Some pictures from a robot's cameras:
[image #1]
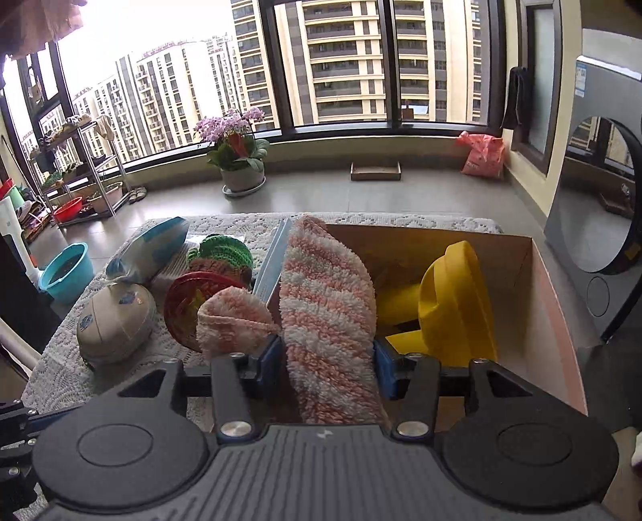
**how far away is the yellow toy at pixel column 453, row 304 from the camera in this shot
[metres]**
0.16 m

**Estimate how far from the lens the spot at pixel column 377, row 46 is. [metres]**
1.37 m

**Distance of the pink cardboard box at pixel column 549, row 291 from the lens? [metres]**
0.17 m

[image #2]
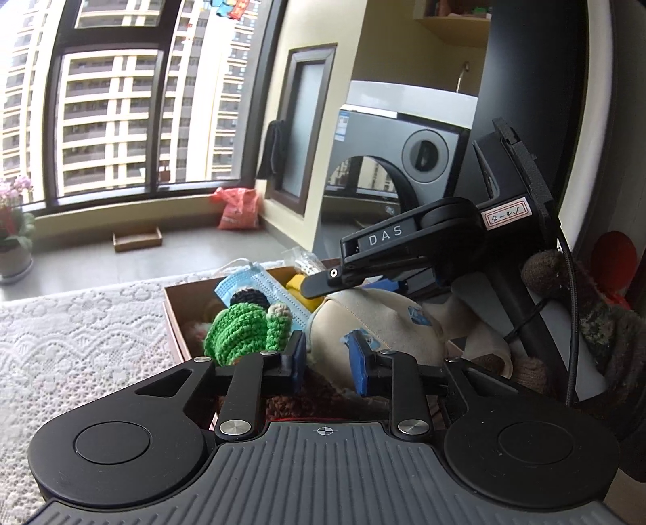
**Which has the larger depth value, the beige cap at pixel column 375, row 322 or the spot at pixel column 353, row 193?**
the spot at pixel column 353, row 193

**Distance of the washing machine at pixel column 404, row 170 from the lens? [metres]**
1.02 m

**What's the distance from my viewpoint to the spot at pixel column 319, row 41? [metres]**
1.30 m

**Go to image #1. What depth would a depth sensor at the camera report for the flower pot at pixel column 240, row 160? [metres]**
1.56 m

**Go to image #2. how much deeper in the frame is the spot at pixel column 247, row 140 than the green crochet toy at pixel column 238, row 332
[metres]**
1.70 m

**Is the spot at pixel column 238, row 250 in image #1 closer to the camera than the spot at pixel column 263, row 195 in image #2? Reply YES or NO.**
YES

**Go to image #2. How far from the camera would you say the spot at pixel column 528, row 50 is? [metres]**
0.58 m

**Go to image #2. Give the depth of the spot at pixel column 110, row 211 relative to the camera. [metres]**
1.41 m

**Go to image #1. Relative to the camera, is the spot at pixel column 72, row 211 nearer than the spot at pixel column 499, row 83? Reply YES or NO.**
NO

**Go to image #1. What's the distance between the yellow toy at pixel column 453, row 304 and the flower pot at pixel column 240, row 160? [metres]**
1.63 m

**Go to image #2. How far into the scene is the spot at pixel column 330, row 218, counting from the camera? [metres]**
1.34 m

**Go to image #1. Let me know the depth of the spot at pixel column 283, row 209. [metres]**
1.50 m

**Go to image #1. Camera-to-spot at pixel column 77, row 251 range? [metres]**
1.29 m

